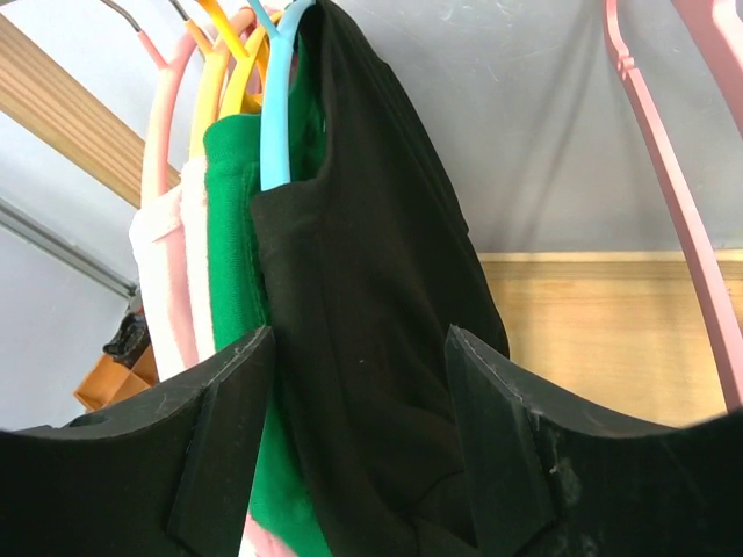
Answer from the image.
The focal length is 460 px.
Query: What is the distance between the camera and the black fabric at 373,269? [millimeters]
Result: 243 millimetres
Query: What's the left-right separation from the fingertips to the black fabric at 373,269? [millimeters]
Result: 6 millimetres right
